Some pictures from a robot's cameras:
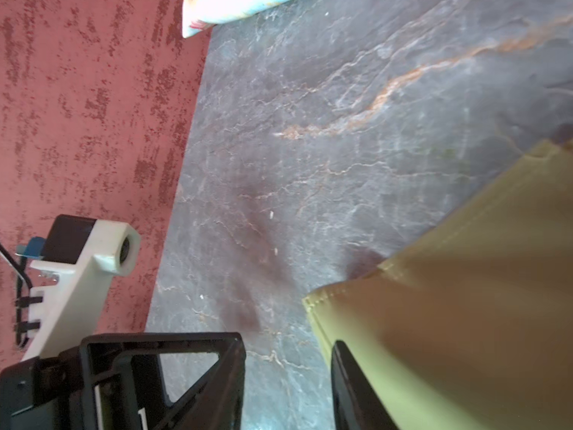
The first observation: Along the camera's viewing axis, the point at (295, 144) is 202 mm out.
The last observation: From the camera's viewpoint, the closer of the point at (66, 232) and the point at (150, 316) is the point at (66, 232).
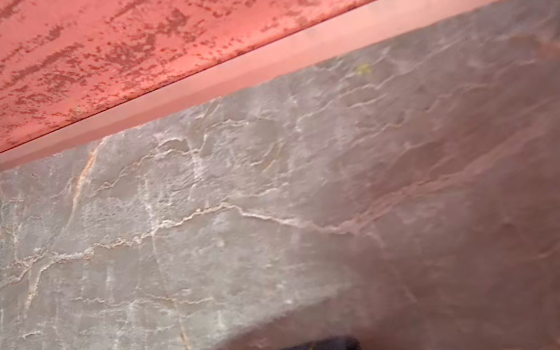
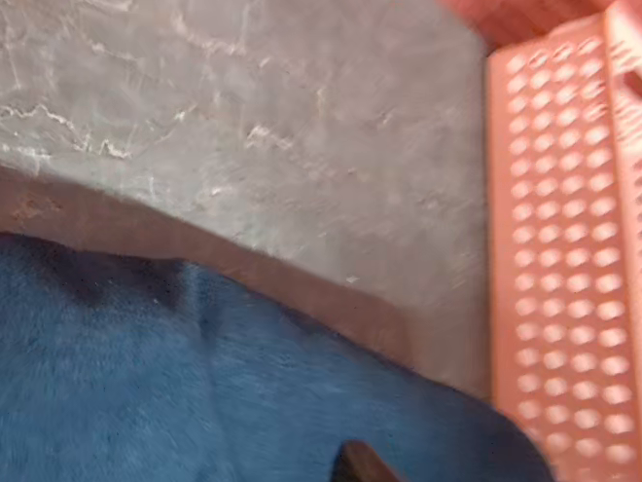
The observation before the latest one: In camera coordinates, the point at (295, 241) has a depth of 141 mm.
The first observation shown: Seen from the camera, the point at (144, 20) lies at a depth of 355 mm.
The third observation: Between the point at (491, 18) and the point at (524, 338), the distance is 223 mm.
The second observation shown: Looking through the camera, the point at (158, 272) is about 181 mm away.
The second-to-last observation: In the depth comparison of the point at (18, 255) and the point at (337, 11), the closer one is the point at (337, 11).
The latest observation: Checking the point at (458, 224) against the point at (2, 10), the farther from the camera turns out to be the point at (458, 224).
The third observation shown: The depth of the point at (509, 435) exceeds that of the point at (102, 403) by 157 mm.
